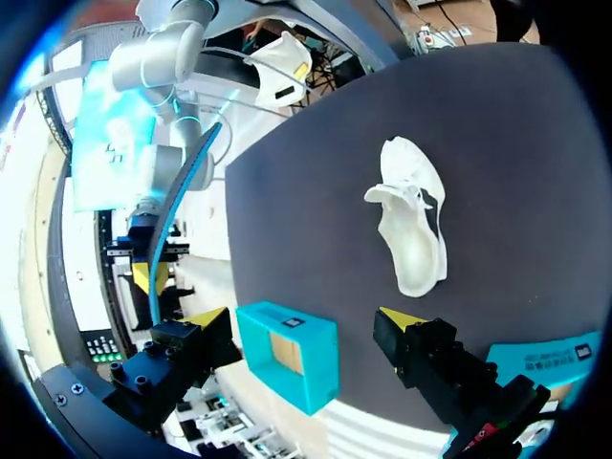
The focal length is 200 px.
**What is the direct line distance between the point at <268, 117> and the point at <222, 142> in feet?**
approx. 4.6 feet

**does the camera sit more than 10 feet from the point at <275, 117>
(Y/N)**
N

**Roughly how far is the point at <329, 153> from the point at <275, 117> in the actual scene in feet?**
approx. 5.8 feet

**From the camera's point of view, how much farther is the point at <268, 117> than the point at <361, 210> in feet?**
approx. 5.1 feet

